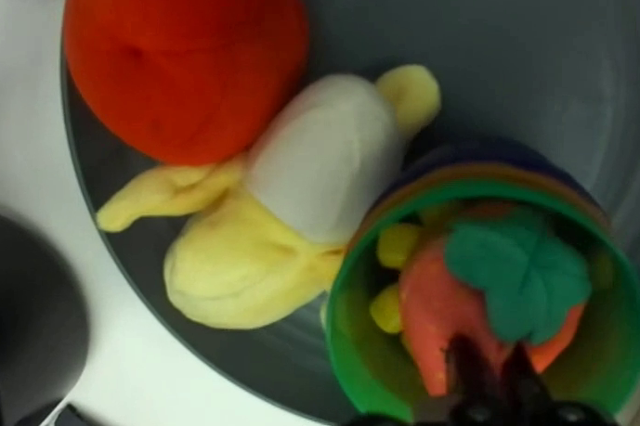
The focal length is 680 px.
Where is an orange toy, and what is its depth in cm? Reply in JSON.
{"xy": [187, 30], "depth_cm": 18.8}
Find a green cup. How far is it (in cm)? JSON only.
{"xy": [364, 355], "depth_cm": 18.7}
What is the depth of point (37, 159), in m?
0.296
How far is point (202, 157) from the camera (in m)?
0.218
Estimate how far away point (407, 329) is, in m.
0.169
